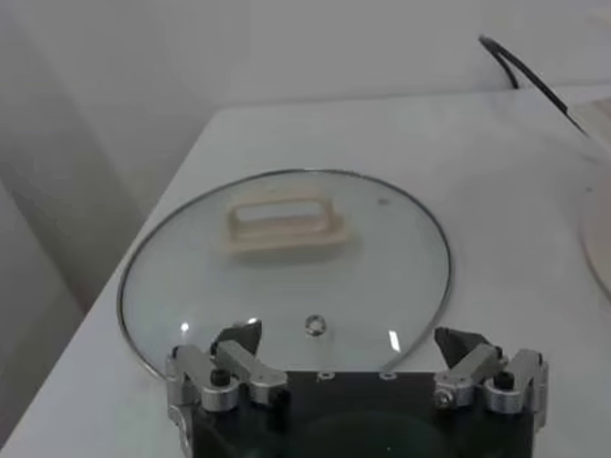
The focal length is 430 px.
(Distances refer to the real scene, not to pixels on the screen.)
The straight-line distance between the spot at pixel column 54, row 107 and the spot at pixel column 177, row 333 is 0.528 m.
The straight-line distance between the spot at pixel column 546, row 45 and the spot at pixel column 576, row 22 is 0.043 m.
The straight-line distance between the spot at pixel column 432, row 5 and the spot at pixel column 578, row 435 is 0.523 m.
The camera is separated from the spot at pixel column 67, row 250 by 0.861 m.
Of the spot at pixel column 578, row 435 and the spot at pixel column 546, row 45, the shallower in depth is the spot at pixel column 578, row 435.
In this image, the depth of the spot at pixel column 576, row 22 is roughly 0.559 m.
